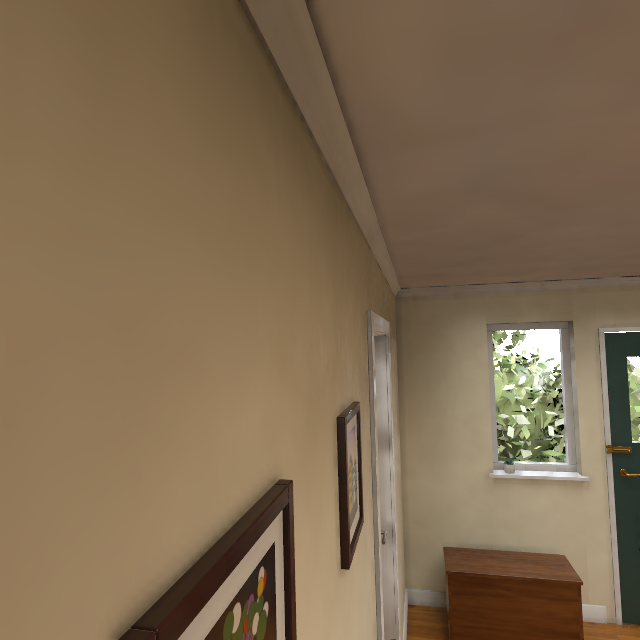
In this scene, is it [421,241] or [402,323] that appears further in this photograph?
[402,323]

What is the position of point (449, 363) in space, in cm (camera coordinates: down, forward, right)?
(33.5, 341.5, 99.7)

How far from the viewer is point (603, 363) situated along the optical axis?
3173 mm

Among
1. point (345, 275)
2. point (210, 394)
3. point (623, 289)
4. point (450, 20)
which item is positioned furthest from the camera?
point (623, 289)

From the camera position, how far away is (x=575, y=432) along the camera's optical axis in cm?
328.4

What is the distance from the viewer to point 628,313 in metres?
3.167

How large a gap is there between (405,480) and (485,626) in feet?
3.343

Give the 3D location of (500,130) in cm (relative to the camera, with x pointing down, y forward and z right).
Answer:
(-38.4, 89.8, 36.5)

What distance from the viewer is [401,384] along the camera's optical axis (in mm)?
3486

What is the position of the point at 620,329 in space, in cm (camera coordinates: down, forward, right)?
(6.8, 316.0, 214.1)

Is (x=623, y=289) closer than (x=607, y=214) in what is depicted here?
No

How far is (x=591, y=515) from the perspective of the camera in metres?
3.157

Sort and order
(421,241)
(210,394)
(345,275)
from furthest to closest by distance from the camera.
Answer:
(421,241), (345,275), (210,394)

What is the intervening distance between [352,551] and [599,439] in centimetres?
298.6

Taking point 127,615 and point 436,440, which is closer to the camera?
point 127,615

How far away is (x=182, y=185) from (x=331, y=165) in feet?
2.057

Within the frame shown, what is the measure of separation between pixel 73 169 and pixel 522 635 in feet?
11.853

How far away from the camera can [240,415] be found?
1.387 ft

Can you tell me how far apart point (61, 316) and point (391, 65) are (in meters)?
0.647

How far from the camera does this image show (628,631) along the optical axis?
118.24 inches

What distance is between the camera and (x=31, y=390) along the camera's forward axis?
0.644 ft

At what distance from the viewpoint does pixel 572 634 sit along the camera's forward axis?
9.051 feet

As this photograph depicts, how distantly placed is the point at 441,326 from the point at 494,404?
28.58 inches
